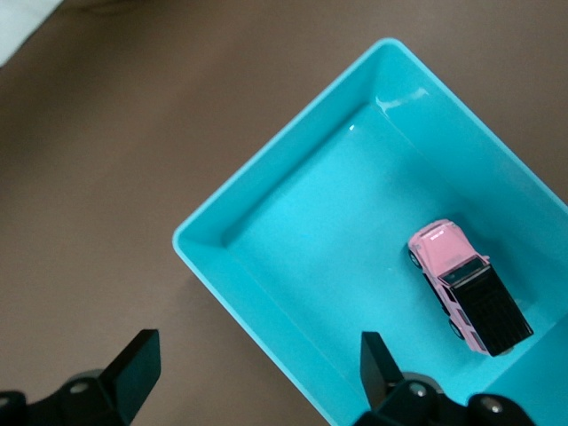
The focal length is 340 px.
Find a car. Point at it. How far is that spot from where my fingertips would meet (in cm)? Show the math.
Where the fingertips would meet: pixel (263, 339), depth ≈ 16.4 cm
Car: pixel (488, 319), depth ≈ 29.7 cm
Forward = object depth - fingertip depth = 29.7 - 16.4 = 13.3 cm
Right of the fingertips ≈ 18.7 cm
Down from the fingertips ≈ 3.2 cm
Distance = sqrt(forward^2 + right^2 + down^2) = sqrt(13.3^2 + 18.7^2 + 3.2^2) = 23.2 cm
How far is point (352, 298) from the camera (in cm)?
35.6
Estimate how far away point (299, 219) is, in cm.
36.4
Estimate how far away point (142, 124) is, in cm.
38.1
